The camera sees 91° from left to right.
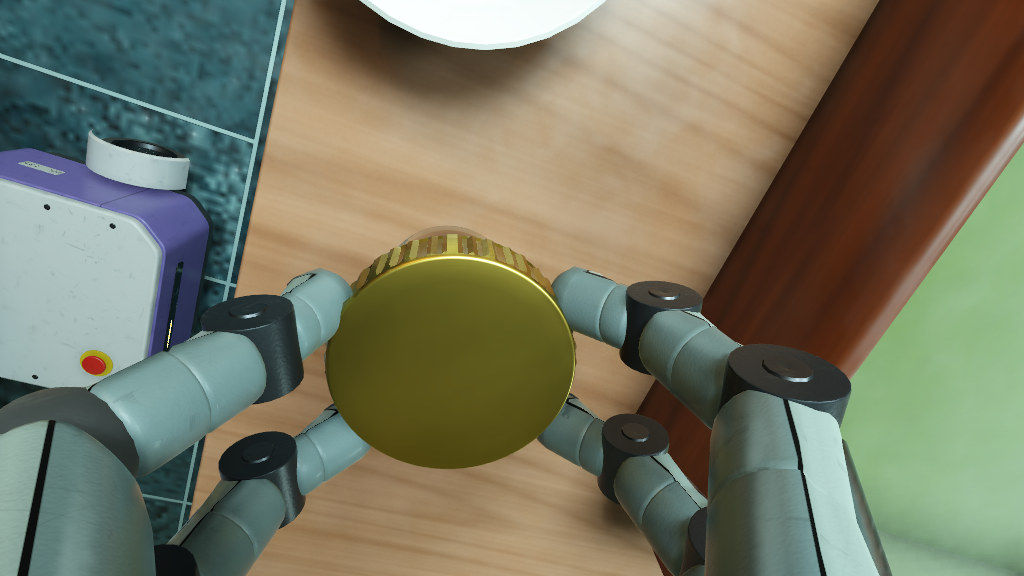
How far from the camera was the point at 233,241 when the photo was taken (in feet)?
3.342

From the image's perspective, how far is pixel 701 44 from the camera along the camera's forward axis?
0.258 meters

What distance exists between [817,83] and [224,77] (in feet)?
3.186

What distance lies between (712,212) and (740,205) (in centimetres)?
1.7

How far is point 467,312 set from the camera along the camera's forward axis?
0.387 ft

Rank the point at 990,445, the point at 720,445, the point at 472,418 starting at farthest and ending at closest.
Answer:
the point at 990,445
the point at 472,418
the point at 720,445

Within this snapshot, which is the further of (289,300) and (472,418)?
(472,418)

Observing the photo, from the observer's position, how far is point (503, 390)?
0.418 feet

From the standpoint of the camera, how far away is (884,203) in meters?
0.214

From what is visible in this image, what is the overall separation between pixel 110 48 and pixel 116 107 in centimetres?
9.7

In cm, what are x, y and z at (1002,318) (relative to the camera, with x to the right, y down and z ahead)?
(31.4, 2.0, 32.5)

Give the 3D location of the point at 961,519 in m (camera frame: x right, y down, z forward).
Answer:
(0.346, 0.178, 0.391)

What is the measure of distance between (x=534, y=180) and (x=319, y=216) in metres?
0.116

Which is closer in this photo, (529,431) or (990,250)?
(529,431)

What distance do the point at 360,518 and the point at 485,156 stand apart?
0.839 ft

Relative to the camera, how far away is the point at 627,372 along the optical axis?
32.5 cm

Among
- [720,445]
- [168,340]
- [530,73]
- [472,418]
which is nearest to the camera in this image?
[720,445]

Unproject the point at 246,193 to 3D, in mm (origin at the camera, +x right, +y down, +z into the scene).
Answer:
(-517, -184, 989)

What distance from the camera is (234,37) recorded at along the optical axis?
89.0cm

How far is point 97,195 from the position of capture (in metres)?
0.770

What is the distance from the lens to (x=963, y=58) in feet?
0.666

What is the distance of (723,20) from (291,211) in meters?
0.241

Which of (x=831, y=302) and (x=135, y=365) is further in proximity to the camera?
(x=831, y=302)
